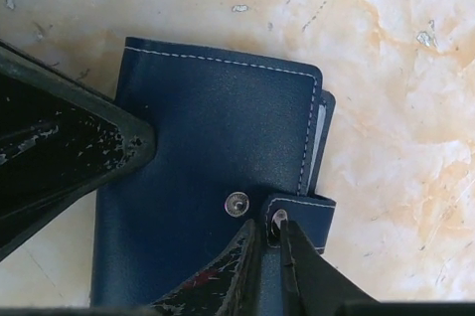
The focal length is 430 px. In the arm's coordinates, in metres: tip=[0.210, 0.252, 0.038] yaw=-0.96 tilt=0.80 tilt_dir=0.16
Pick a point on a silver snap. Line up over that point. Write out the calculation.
Silver snap: pixel (237, 204)
Where the gripper would land: (265, 222)
Gap right in the image: about -0.008 m
Gap up in the image: about 0.007 m
Image right, in the arm's axes = (cos(yaw), sin(yaw)) = (cos(-0.96), sin(-0.96)) = (0.574, -0.819)
Image up, in the arm's axes = (-sin(yaw), cos(yaw)) = (0.819, 0.574)
Move = gap right * image right + gap up * image up = -0.008 * (0.574, -0.819) + 0.007 * (0.819, 0.574) = (0.001, 0.011) m
Target = tip + move = (0.210, 0.252) + (0.001, 0.011) = (0.211, 0.263) m
Distance to move = sqrt(0.001^2 + 0.011^2) = 0.011 m
Lined up already (within 0.02 m)? 0.011 < 0.02, so yes
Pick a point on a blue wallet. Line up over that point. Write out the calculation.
Blue wallet: pixel (235, 105)
Where the gripper would land: (265, 222)
Gap right in the image: about -0.010 m
Gap up in the image: about 0.041 m
Image right, in the arm's axes = (cos(yaw), sin(yaw)) = (cos(-0.96), sin(-0.96)) = (0.574, -0.819)
Image up, in the arm's axes = (-sin(yaw), cos(yaw)) = (0.819, 0.574)
Move = gap right * image right + gap up * image up = -0.010 * (0.574, -0.819) + 0.041 * (0.819, 0.574) = (0.028, 0.032) m
Target = tip + move = (0.210, 0.252) + (0.028, 0.032) = (0.238, 0.284) m
Distance to move = sqrt(0.028^2 + 0.032^2) = 0.043 m
Lined up already (within 0.02 m)? 0.043 >= 0.02, so no
